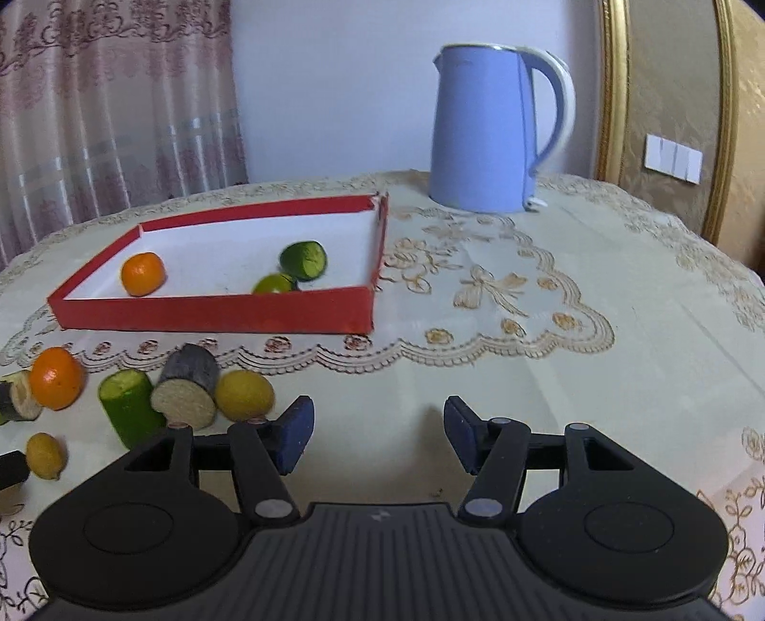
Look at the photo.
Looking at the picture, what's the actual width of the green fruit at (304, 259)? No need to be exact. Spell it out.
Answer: Thirty-seven millimetres
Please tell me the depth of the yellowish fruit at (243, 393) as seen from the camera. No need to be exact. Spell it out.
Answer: One hundred sixty millimetres
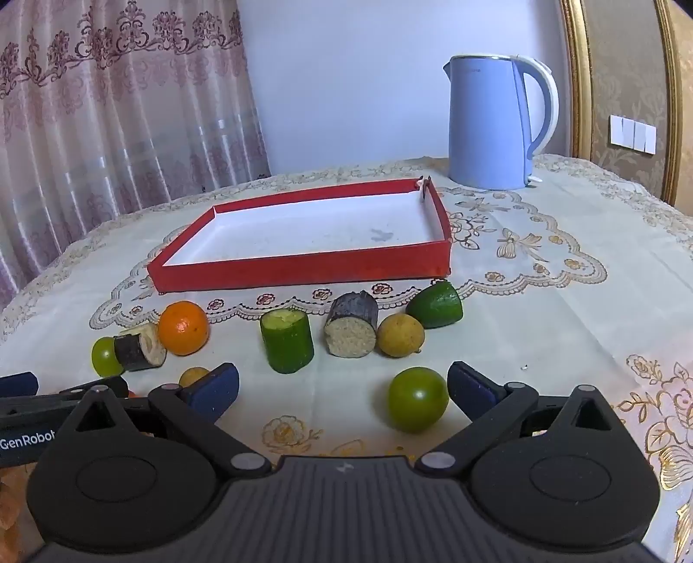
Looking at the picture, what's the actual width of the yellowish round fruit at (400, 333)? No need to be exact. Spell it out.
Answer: Thirty millimetres
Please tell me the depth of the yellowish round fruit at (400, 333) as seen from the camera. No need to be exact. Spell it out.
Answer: One hundred ninety-six millimetres
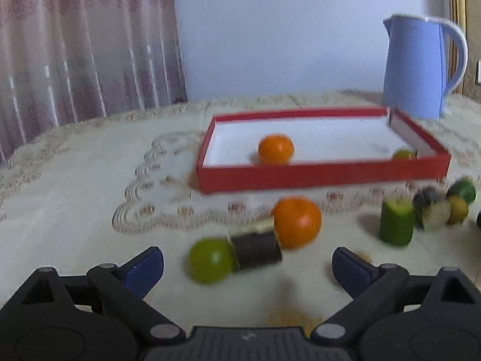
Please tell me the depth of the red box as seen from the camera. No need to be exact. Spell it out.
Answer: Four hundred six millimetres
